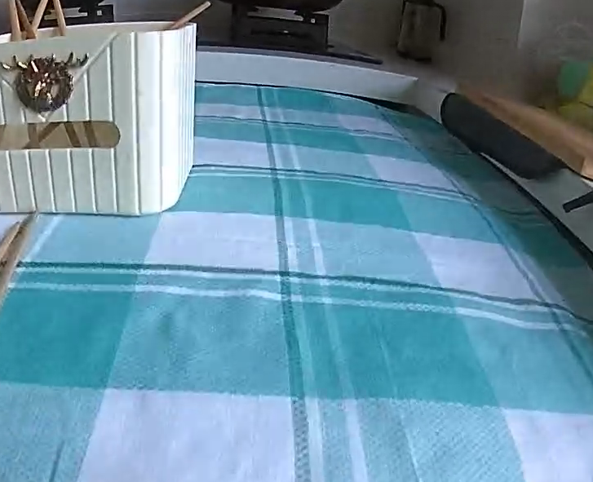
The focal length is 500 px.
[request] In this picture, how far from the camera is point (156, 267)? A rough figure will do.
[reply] 0.28 m
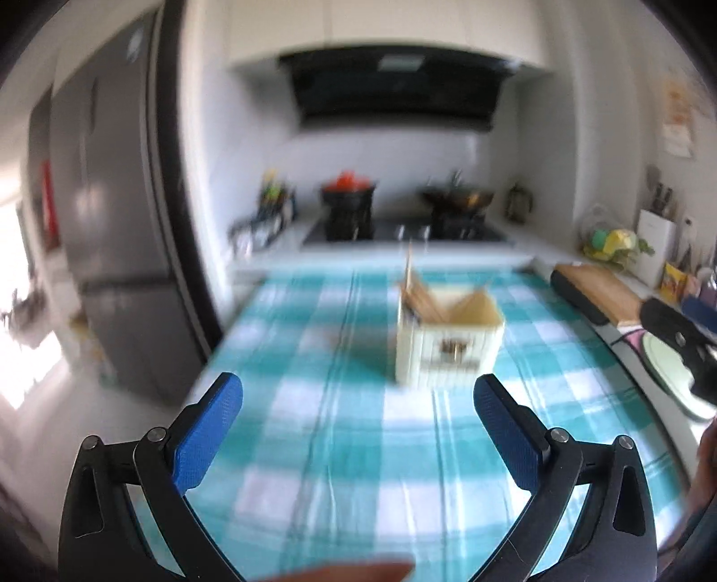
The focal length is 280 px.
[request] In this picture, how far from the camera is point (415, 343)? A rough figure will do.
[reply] 0.39 m
